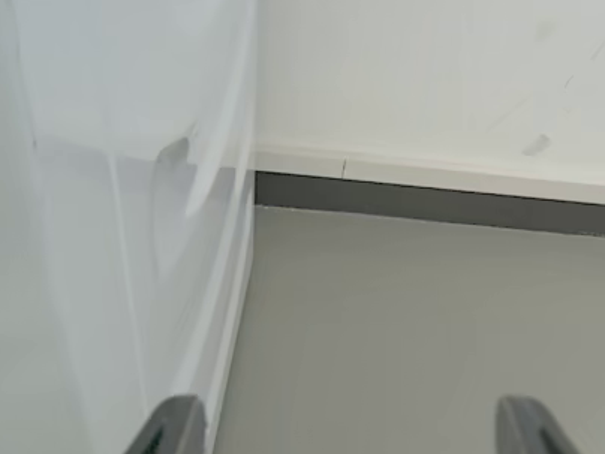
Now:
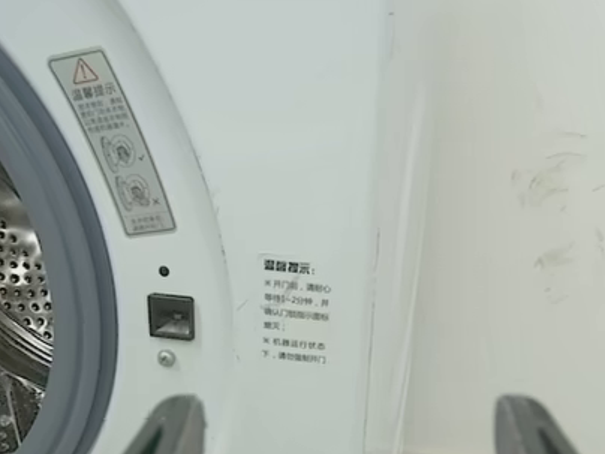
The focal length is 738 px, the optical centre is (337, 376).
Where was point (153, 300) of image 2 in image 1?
out of view
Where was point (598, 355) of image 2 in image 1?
[504, 0]
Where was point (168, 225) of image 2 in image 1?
out of view
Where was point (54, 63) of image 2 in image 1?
out of view
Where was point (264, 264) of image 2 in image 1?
out of view
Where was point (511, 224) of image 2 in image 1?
out of view
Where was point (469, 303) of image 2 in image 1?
out of view
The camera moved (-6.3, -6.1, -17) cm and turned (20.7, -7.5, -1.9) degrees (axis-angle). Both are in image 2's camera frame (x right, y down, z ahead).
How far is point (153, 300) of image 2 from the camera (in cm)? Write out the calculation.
In image 1: out of view, so can't triangulate
Estimated depth ≈ 35.4 cm
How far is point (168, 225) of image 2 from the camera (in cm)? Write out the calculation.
In image 1: out of view, so can't triangulate
Estimated depth ≈ 33.9 cm
